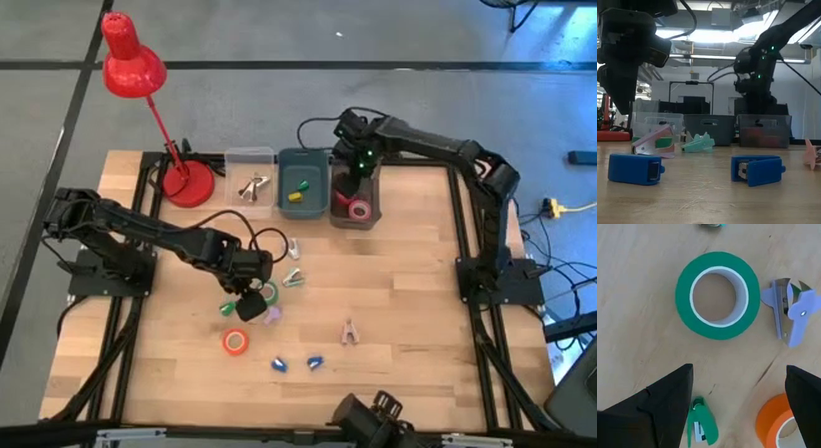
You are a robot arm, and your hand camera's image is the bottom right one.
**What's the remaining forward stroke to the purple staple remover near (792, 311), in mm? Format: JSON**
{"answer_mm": 42}

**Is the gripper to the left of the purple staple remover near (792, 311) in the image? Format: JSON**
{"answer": true}

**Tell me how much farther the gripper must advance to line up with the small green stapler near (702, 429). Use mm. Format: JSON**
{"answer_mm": 37}

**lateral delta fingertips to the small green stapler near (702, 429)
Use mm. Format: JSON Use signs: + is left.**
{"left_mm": 25}

